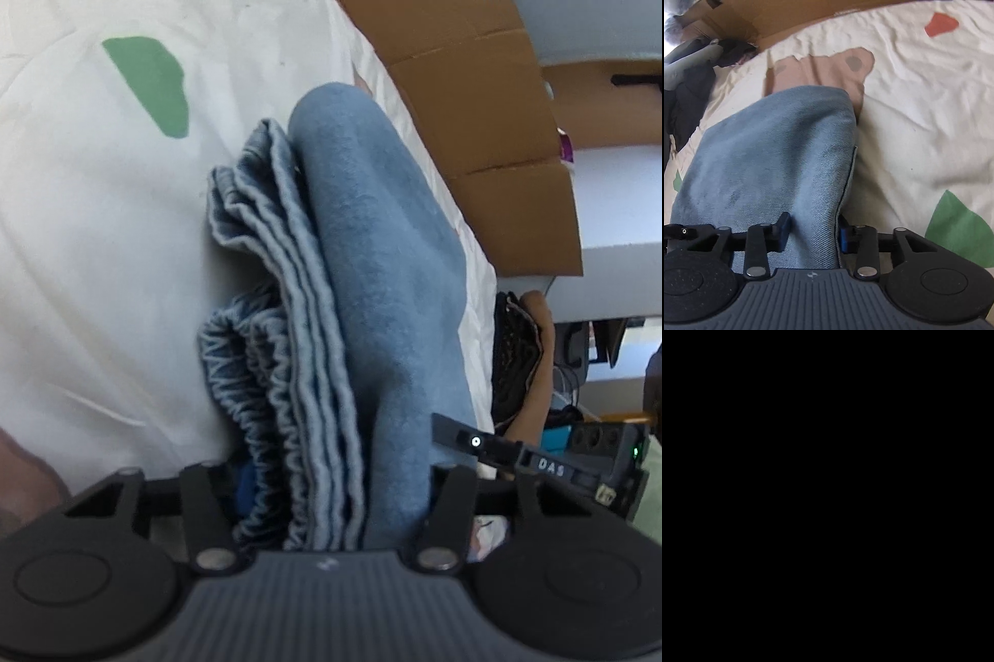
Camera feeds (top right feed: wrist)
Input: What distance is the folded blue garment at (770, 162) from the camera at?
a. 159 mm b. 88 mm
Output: a
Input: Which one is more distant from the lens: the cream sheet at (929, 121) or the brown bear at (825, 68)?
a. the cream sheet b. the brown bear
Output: b
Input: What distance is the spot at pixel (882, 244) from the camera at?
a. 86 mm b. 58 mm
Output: a
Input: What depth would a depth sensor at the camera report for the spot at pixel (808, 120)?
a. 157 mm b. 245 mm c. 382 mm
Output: a
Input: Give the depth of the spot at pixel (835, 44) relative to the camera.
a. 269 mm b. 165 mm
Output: a
